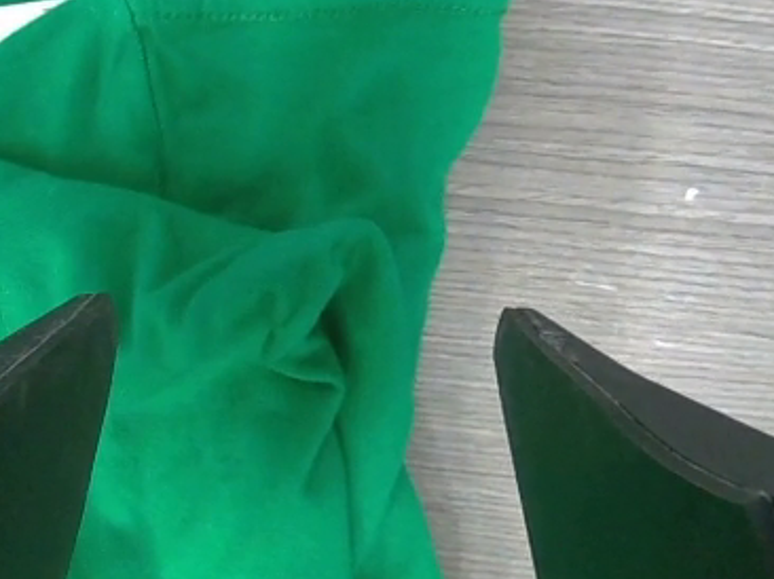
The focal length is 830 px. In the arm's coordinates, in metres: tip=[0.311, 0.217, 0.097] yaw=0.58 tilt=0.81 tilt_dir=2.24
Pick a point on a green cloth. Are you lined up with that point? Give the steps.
Green cloth: at (216, 146)
Going straight down, the gripper lands at: (316, 298)
Gap right in the picture ≈ -0.029 m
Gap up in the picture ≈ 0.033 m
Picture right, in the arm's axes = (cos(yaw), sin(yaw)) = (cos(0.58), sin(0.58)) = (0.836, 0.548)
Picture up, in the arm's axes = (-sin(yaw), cos(yaw)) = (-0.548, 0.836)
Move = gap right * picture right + gap up * picture up = -0.029 * (0.836, 0.548) + 0.033 * (-0.548, 0.836) = (-0.042, 0.012) m
Goal = tip + move = (0.311, 0.217) + (-0.042, 0.012) = (0.269, 0.229) m
Distance to move = sqrt((-0.042)^2 + 0.012^2) = 0.044 m
Lined up (within 0.02 m)? 0.044 >= 0.02, so no
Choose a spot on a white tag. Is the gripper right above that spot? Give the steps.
White tag: at (5, 20)
Going straight down, the gripper lands at: (316, 298)
Gap right in the picture ≈ -0.081 m
Gap up in the picture ≈ 0.064 m
Picture right, in the arm's axes = (cos(yaw), sin(yaw)) = (cos(0.58), sin(0.58)) = (0.836, 0.548)
Picture up, in the arm's axes = (-sin(yaw), cos(yaw)) = (-0.548, 0.836)
Move = gap right * picture right + gap up * picture up = -0.081 * (0.836, 0.548) + 0.064 * (-0.548, 0.836) = (-0.103, 0.009) m
Goal = tip + move = (0.311, 0.217) + (-0.103, 0.009) = (0.208, 0.226) m
Distance to move = sqrt((-0.103)^2 + 0.009^2) = 0.103 m
Lined up (within 0.02 m)? 0.103 >= 0.02, so no
